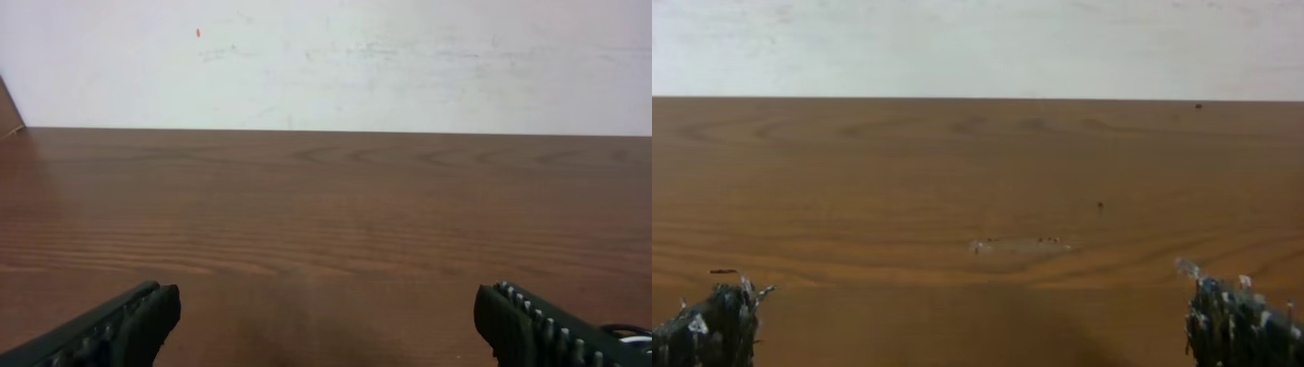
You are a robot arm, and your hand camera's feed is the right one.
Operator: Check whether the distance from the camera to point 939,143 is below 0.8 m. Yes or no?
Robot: Yes.
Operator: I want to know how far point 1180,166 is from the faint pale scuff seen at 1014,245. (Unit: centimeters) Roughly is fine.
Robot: Close to 23 cm.
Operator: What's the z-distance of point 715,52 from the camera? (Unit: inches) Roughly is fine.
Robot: That's 22 in.
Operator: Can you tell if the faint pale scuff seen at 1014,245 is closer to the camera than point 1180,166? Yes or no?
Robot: Yes.
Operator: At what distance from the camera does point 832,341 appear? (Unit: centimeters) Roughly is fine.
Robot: It's about 28 cm away.
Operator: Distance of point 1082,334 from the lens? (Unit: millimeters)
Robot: About 297 mm from the camera.
